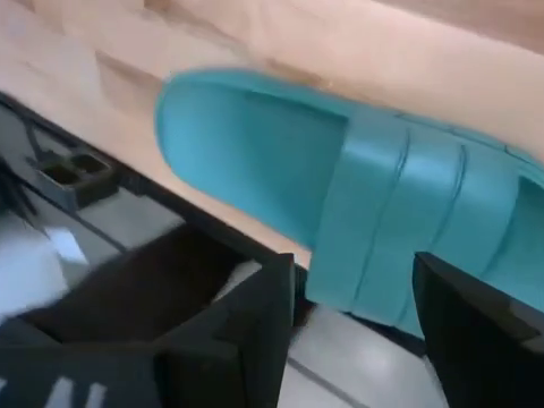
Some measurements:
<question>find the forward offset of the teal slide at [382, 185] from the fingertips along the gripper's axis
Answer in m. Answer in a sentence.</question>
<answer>For the fingertips to be even with the teal slide at [382, 185], the arm must advance 0.050 m.</answer>
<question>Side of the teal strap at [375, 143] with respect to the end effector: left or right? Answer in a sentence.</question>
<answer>Aligning the TCP with the teal strap at [375, 143] requires a shift to the right.</answer>
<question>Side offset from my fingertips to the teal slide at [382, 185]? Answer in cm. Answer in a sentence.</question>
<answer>Laterally, the teal slide at [382, 185] lies away from the gripper tips by 1.4 cm right.</answer>
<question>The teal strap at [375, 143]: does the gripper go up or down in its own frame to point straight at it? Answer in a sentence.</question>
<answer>In the tool frame, the vertical direction toward the teal strap at [375, 143] is up.</answer>
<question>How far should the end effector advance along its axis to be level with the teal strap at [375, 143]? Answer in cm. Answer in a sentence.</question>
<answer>The approach depth from the fingertips to the teal strap at [375, 143] is about 5.8 cm.</answer>
